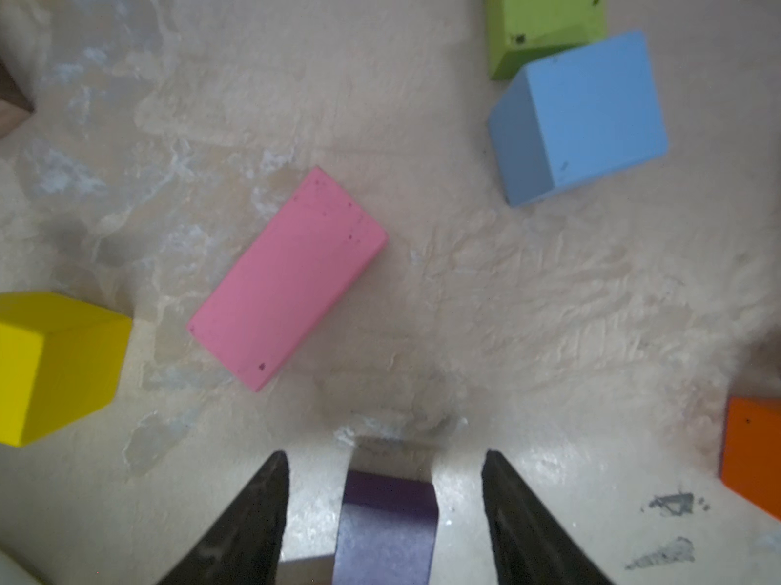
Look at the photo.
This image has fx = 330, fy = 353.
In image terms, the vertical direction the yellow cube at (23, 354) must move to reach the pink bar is up.
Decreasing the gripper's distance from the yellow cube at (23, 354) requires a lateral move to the left.
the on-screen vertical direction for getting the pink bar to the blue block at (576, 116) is up
